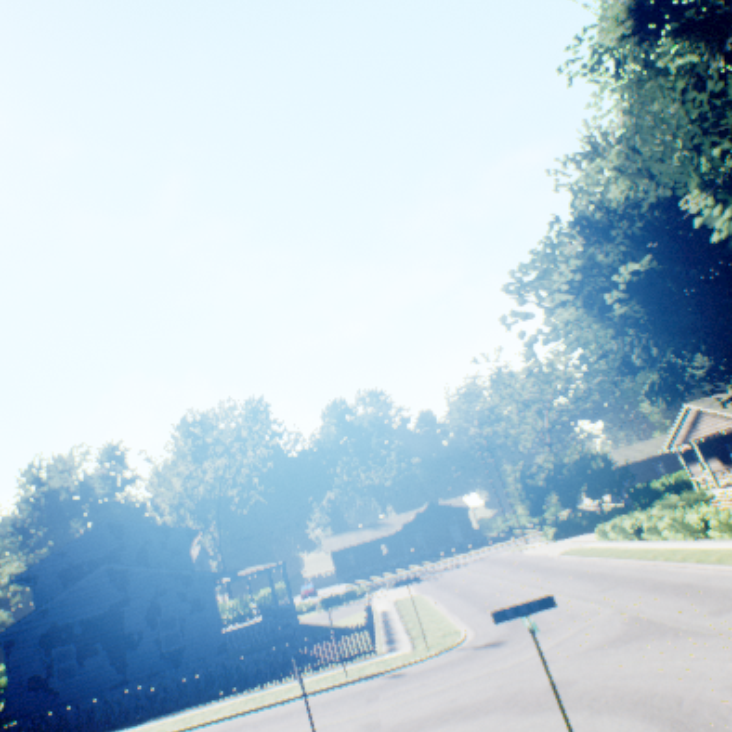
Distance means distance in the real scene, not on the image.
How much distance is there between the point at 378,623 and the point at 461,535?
51.4 m

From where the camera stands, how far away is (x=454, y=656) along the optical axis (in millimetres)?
20481

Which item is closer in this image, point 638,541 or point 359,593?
point 638,541

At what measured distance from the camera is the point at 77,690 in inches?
1079

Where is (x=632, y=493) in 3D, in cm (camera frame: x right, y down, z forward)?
(2255, 1077, 5679)

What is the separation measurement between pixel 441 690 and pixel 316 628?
2441 centimetres

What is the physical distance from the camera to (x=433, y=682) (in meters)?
17.9

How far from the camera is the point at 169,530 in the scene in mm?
40462

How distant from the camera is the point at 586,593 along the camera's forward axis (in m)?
25.5

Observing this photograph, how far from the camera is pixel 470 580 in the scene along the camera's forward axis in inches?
1653

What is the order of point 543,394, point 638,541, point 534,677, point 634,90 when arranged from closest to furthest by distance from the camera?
point 534,677, point 634,90, point 638,541, point 543,394

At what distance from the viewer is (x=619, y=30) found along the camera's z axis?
23.9m

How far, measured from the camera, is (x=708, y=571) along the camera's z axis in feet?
76.9

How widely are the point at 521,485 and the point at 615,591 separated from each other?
32.7 m

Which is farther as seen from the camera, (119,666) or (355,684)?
(119,666)

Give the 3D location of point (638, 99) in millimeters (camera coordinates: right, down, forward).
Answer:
(11154, -11329, 26252)

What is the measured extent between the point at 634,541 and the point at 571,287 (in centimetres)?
1902

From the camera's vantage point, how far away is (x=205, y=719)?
810 inches

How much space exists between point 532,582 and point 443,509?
2003 inches

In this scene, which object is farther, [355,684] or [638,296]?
[638,296]

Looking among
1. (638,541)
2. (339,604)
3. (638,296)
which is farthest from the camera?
(339,604)

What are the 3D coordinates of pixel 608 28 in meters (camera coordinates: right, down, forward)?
(9.37, -13.48, 24.41)

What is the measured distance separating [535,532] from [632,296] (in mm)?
52032
